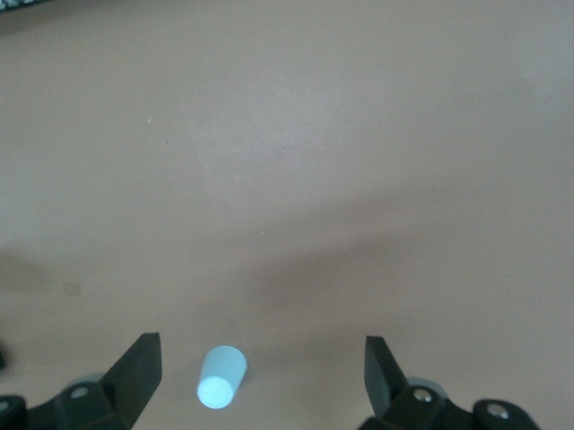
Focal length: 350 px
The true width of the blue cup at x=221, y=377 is 2.6 inches.
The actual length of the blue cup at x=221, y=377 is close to 4.0 inches.
